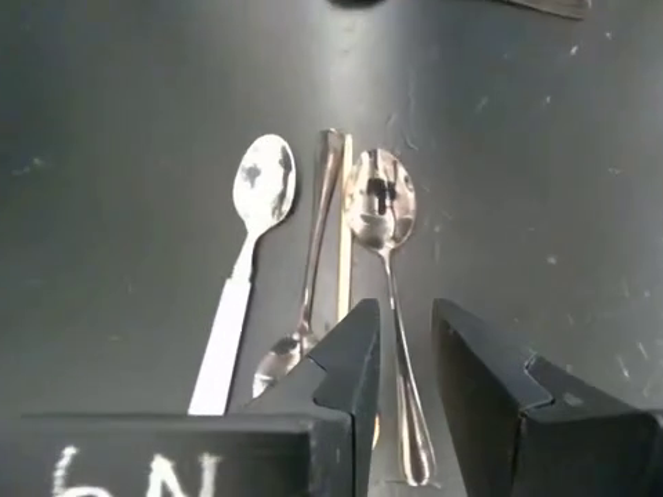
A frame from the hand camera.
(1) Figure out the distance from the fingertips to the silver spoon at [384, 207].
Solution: ~14.8 centimeters
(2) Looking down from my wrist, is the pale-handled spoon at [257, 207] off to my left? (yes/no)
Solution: yes
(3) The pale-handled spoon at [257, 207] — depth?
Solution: ~24.4 centimeters
